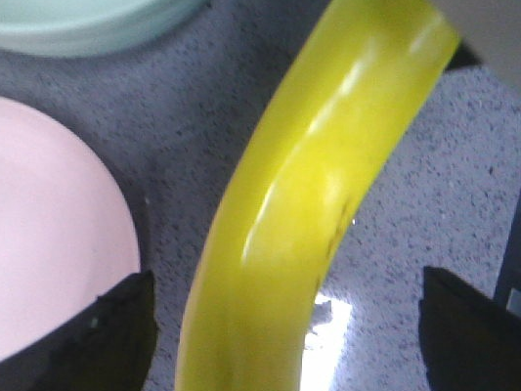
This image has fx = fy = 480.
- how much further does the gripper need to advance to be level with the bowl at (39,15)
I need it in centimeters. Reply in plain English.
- The fingertips would draw level with the bowl at (39,15) after a forward move of 18.9cm.
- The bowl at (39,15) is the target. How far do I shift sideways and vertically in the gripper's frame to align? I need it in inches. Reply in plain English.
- The in-plane displacement from the gripper axis to the bowl at (39,15) amounts to 5.2in left and 2.7in up.
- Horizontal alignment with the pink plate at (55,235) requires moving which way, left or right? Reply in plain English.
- Measured against the claw, the pink plate at (55,235) lies left.
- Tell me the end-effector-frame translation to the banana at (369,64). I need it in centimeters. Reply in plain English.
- Measured from the fingertips in the gripper's own frame, the banana at (369,64) lies 2.4cm right, 5.8cm up and 4.0cm forward.
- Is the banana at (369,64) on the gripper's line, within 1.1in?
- No
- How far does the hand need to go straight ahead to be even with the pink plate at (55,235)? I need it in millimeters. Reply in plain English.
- The fingertips would draw level with the pink plate at (55,235) after a forward move of 140mm.
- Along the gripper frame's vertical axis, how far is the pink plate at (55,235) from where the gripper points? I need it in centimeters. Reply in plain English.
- The up/down offset of the pink plate at (55,235) from the tool axis, in the gripper frame, is 4.2cm down.
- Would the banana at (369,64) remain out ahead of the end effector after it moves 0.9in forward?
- Yes
